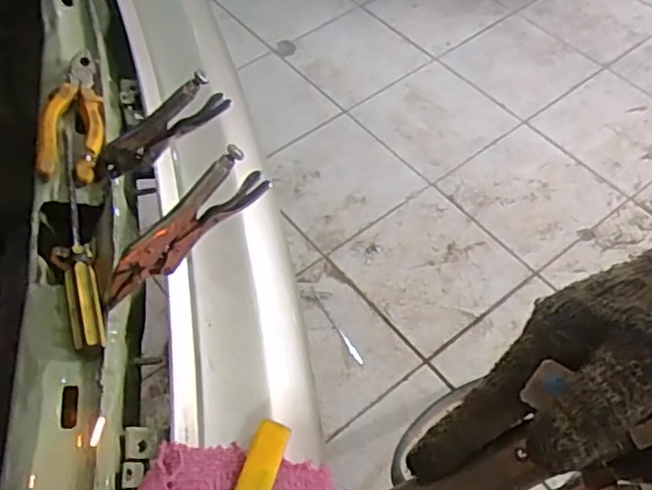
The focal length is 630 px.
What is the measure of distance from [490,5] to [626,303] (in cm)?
187.3

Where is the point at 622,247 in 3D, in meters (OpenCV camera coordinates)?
(0.633, 0.005, 1.347)

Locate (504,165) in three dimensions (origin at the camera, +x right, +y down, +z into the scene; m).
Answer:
(0.425, -0.190, 1.501)

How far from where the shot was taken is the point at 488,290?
4.243ft

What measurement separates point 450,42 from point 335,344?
1.034m

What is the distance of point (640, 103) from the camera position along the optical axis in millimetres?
1635

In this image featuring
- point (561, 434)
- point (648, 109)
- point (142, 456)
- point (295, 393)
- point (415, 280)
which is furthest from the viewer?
point (648, 109)

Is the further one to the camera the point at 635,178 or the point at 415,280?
the point at 635,178

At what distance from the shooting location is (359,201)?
57.25 inches

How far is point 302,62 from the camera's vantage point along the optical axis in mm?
1830

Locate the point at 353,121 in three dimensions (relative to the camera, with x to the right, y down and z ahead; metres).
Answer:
(0.072, -0.320, 1.636)

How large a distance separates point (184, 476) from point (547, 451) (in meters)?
0.260

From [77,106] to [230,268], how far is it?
0.214 m

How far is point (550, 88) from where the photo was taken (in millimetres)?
1661

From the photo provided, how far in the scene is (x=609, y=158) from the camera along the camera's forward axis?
150.7 cm

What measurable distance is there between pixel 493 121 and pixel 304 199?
20.75 inches

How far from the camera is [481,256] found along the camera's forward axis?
1351 mm

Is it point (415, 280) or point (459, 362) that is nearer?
point (459, 362)

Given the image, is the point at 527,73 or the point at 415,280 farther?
the point at 527,73

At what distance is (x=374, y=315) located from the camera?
126.6 centimetres

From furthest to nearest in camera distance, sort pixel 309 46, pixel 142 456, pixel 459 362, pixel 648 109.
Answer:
pixel 309 46 > pixel 648 109 > pixel 459 362 > pixel 142 456

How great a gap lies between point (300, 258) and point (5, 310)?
83.6 cm

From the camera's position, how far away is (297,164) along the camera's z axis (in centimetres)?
154.9
